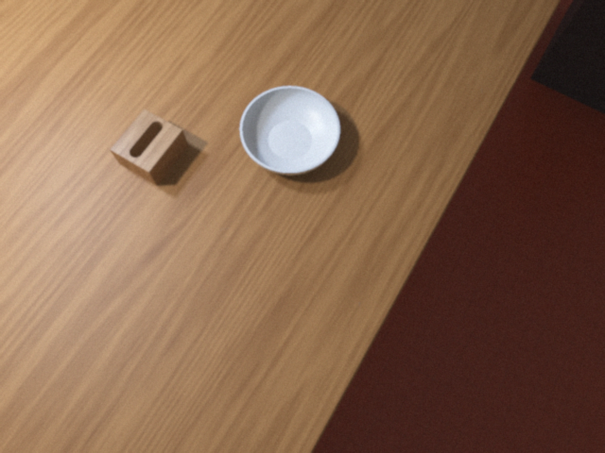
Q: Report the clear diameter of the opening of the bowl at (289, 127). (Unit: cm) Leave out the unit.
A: 11.0
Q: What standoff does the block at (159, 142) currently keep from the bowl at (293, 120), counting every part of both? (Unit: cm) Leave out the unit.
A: 6.4
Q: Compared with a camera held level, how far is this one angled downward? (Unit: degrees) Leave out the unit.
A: 70
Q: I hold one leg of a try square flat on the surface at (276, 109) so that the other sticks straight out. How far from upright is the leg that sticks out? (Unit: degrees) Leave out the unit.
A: 31
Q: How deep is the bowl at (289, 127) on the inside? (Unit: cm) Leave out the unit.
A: 2.6
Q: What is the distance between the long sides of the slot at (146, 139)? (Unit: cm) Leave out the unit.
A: 1.5
